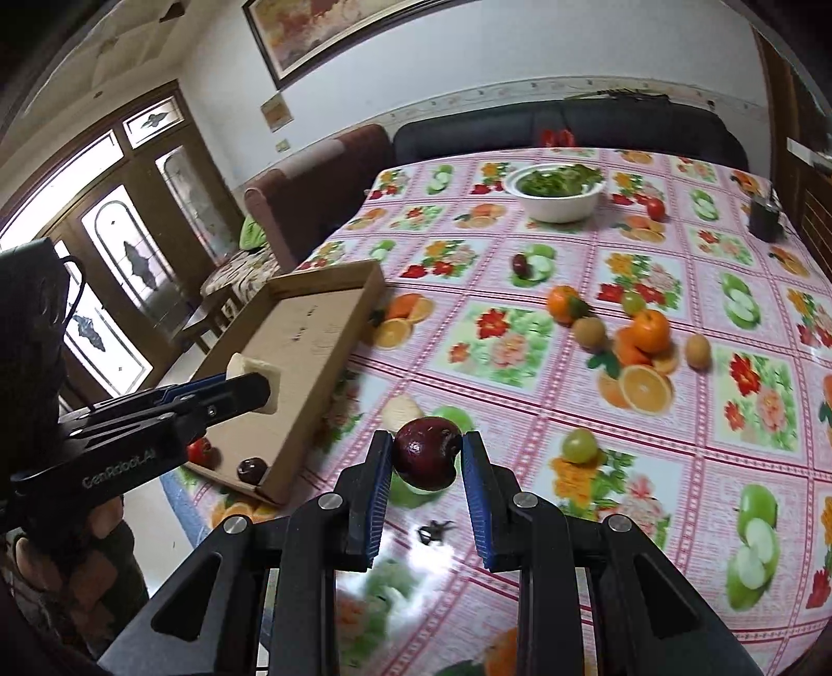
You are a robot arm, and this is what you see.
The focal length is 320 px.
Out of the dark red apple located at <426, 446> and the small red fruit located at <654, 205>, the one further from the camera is the small red fruit.
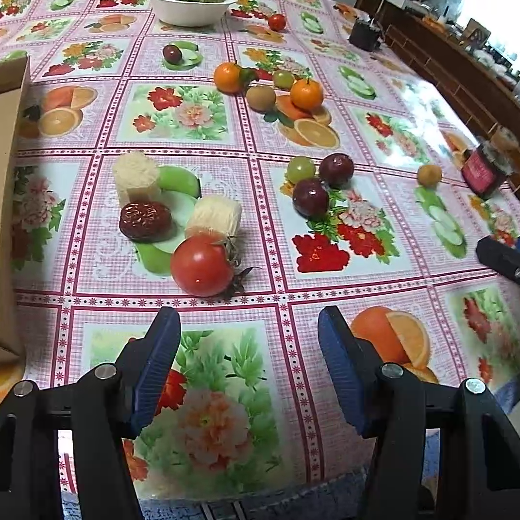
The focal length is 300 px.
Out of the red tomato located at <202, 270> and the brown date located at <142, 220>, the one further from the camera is the brown date.
